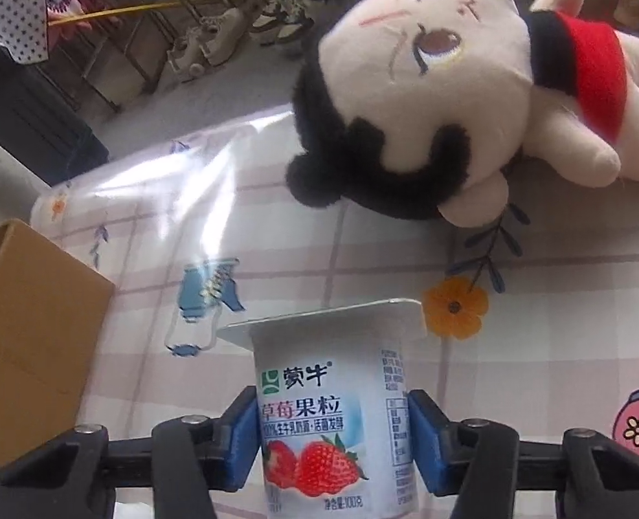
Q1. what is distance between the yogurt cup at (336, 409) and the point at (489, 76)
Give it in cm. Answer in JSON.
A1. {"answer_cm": 17}

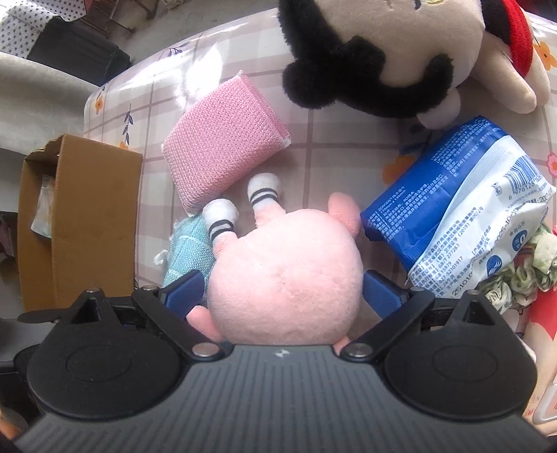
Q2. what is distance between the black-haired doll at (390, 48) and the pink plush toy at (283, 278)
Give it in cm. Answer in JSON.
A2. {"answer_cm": 12}

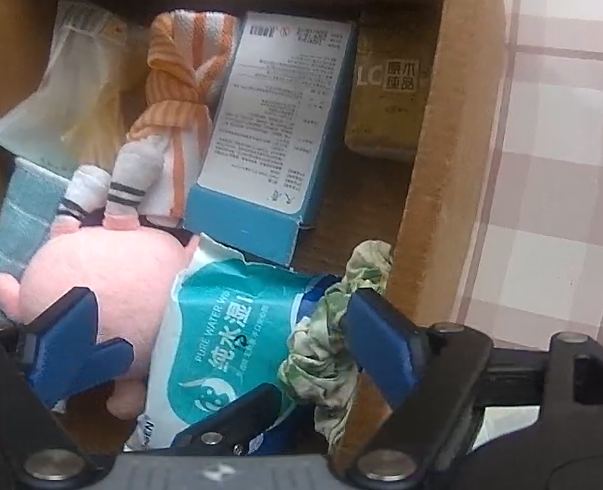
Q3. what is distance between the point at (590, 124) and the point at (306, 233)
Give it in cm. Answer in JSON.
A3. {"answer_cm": 17}

